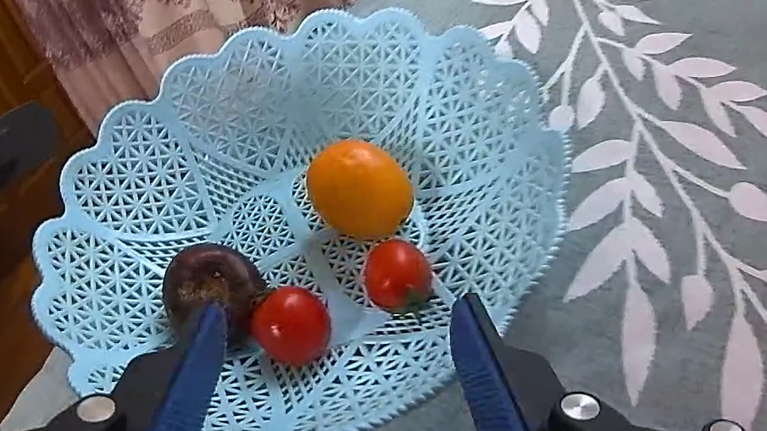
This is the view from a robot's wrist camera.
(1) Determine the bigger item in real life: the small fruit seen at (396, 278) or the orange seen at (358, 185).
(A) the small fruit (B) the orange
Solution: B
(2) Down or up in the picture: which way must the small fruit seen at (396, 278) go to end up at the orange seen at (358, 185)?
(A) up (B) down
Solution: A
